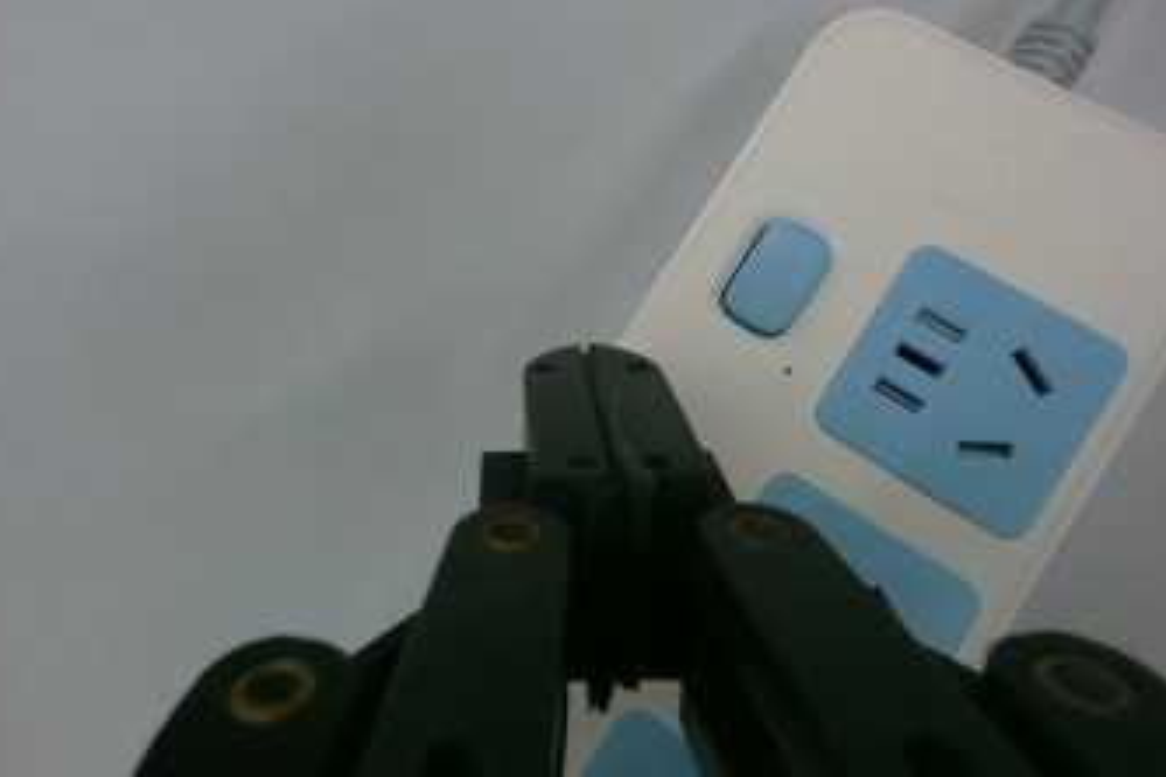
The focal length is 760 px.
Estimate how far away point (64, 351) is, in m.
0.172
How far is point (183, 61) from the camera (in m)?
0.181
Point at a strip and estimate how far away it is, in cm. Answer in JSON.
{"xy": [978, 253], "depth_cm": 11.8}
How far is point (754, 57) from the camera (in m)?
0.160
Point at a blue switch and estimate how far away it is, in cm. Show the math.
Location: (772, 278)
Edges: (744, 327), (808, 227)
Size in the image = √((808 - 744)² + (327 - 227)²) = 119 px
True size ≈ 1.9 cm
Depth = focal length · true size / size in the image = 760 · 1.9 / 119 = 12.1 cm
